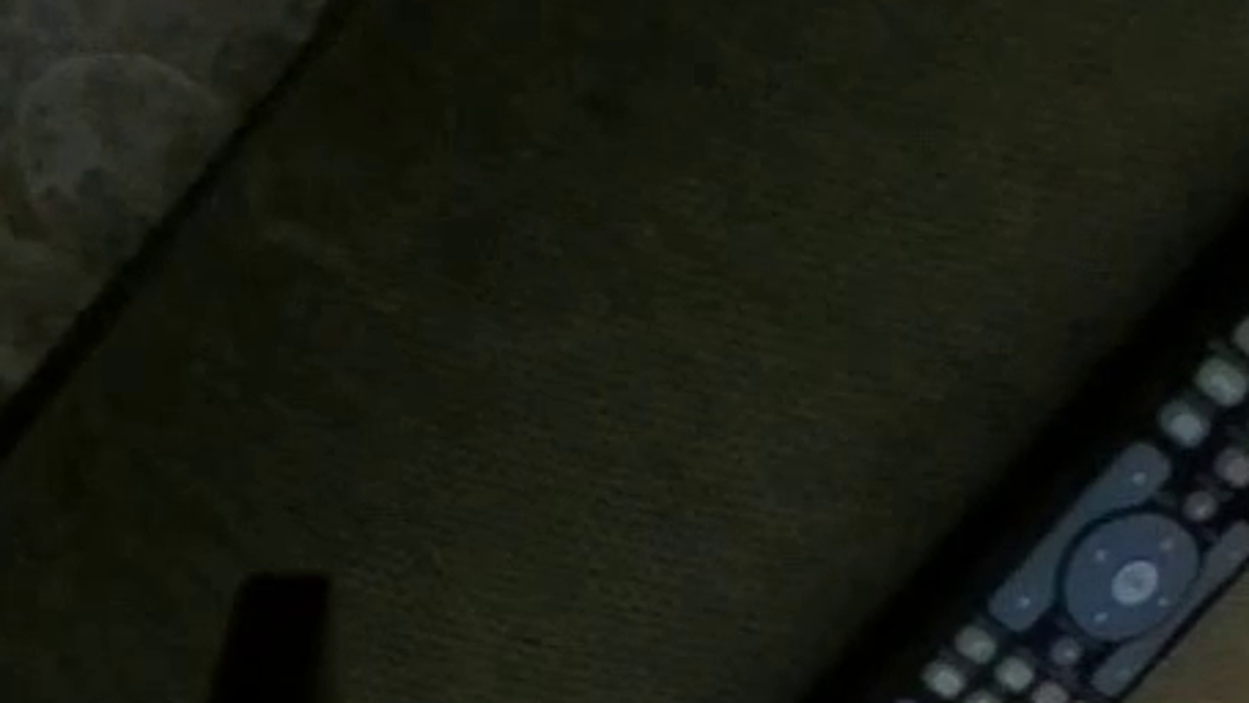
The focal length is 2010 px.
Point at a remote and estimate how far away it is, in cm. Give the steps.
Position in the image: (1107, 553)
Edges: (1019, 462), (1195, 623)
Span in the image = sqrt((1195 - 1019)^2 + (623 - 462)^2) = 239 px
Actual span: about 4.5 cm
Depth = focal length * actual span / span in the image = 2010 * 4.5 / 239 = 37.8 cm
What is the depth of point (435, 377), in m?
0.382
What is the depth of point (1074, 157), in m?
0.362
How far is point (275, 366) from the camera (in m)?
0.398
